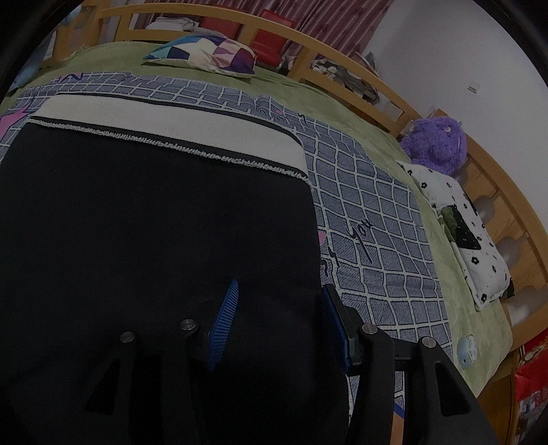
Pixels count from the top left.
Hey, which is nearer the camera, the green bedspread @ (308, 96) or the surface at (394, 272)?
surface at (394, 272)
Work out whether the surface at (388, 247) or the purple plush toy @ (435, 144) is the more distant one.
purple plush toy @ (435, 144)
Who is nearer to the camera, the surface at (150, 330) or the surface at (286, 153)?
surface at (150, 330)
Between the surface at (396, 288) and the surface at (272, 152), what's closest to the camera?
surface at (272, 152)
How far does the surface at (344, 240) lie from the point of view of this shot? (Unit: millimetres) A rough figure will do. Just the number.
243
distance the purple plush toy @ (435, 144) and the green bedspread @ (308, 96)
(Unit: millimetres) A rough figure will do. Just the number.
657
